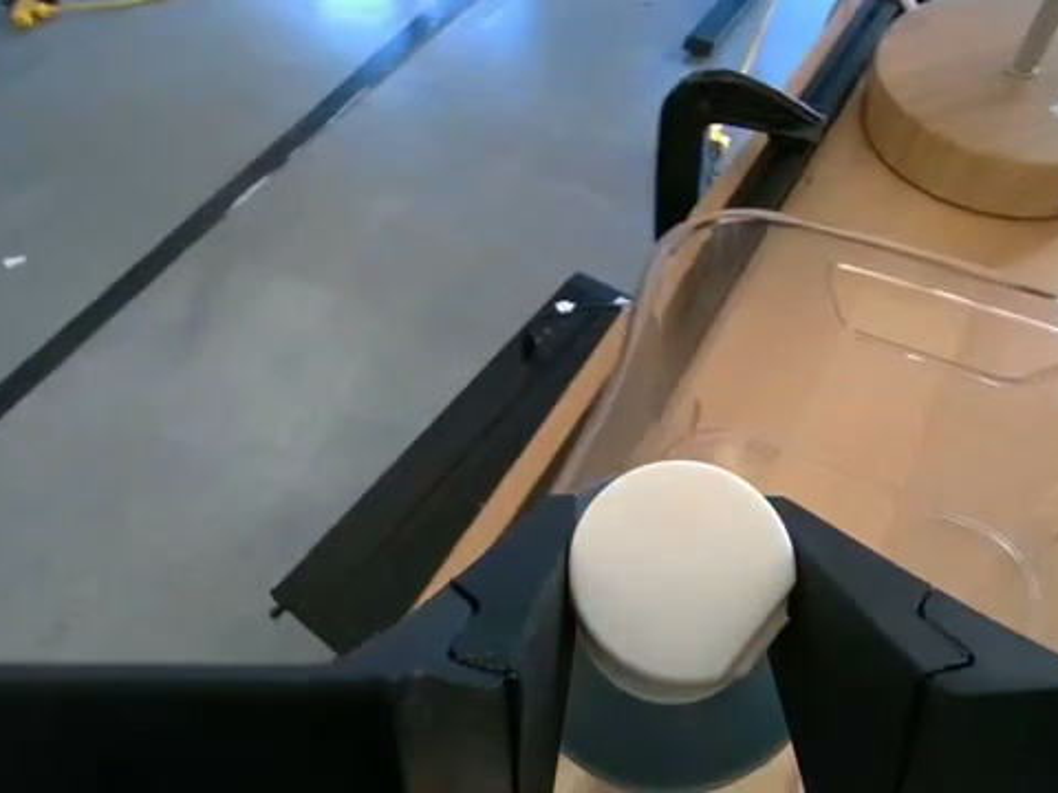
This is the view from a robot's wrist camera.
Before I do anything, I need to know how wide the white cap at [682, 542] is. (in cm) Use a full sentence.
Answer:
The white cap at [682, 542] measures 2.7 cm across.
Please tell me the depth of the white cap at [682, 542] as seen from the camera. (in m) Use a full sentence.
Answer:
The range from the camera to the white cap at [682, 542] is 0.085 m.
